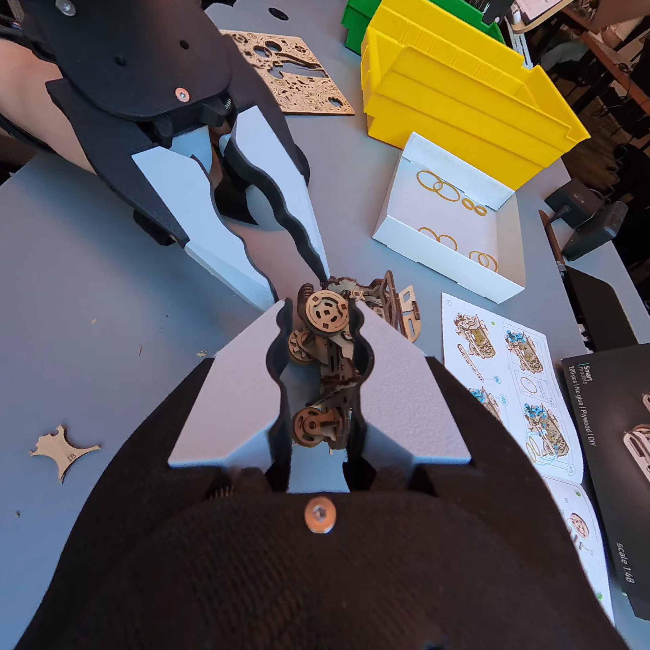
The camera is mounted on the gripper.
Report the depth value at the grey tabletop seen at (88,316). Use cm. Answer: 17.6 cm.
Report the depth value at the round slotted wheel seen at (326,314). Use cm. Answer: 15.7 cm.
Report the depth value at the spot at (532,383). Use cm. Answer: 27.4 cm.
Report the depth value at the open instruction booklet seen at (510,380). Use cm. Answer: 26.7 cm.
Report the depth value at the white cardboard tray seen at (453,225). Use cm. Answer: 35.4 cm.
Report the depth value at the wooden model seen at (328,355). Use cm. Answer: 17.6 cm.
